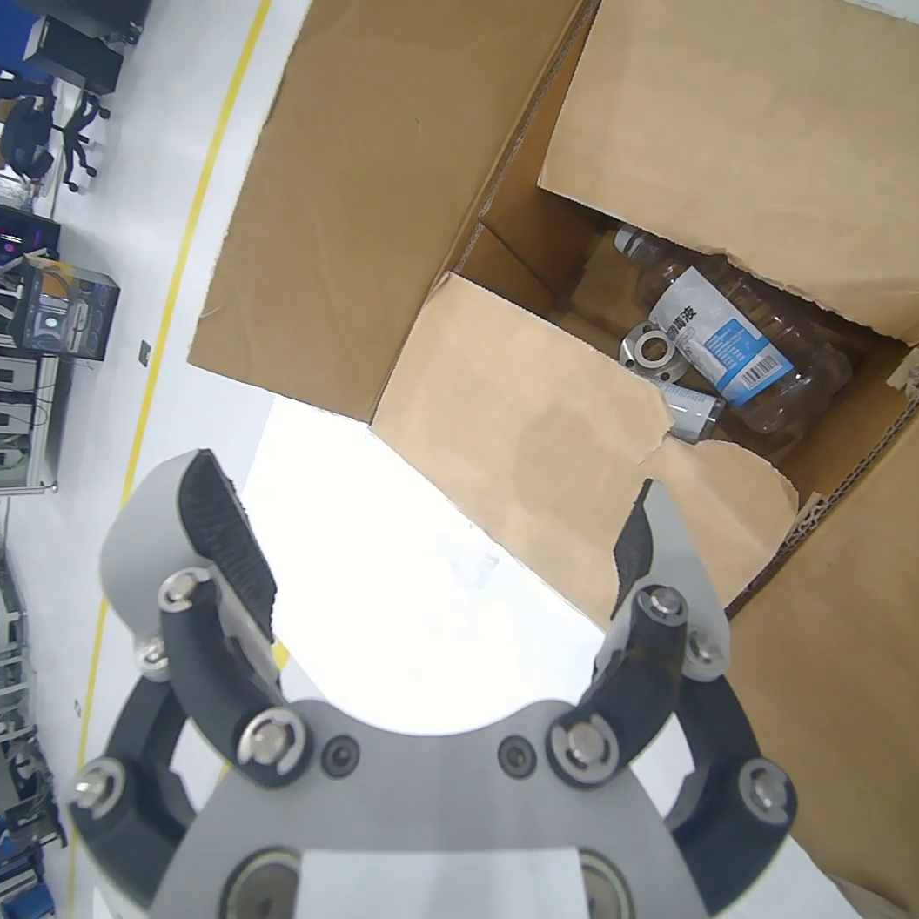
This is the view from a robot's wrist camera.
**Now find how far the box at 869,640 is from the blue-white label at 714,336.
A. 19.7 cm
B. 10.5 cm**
A.

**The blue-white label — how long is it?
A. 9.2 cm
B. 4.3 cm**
A.

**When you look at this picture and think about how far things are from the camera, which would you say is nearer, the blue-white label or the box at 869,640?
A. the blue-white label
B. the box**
B.

